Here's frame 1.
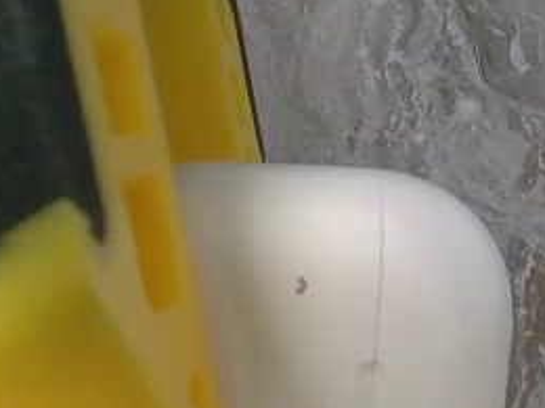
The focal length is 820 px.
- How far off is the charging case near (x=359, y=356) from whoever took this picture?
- Approx. 7.0 cm
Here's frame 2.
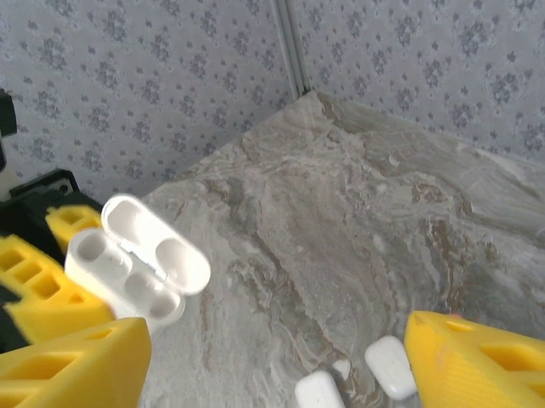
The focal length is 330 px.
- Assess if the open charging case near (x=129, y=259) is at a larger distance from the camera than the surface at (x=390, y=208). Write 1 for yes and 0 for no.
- 0
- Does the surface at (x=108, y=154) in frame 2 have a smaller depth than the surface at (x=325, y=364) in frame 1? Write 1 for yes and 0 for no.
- 0
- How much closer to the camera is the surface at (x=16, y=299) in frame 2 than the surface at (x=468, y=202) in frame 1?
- 33.4 cm
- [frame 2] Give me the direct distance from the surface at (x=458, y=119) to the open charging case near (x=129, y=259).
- Approx. 60.3 cm
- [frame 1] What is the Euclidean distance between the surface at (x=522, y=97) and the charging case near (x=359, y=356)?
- Approx. 48.6 cm
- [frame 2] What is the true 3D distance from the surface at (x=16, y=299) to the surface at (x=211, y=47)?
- Approx. 68.7 cm
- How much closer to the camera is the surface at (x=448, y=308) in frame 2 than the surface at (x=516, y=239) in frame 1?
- 8.4 cm
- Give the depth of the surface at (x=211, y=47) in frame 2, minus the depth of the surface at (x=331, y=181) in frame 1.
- 63.6 cm
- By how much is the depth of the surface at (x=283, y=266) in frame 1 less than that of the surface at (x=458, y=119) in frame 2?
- 50.5 cm
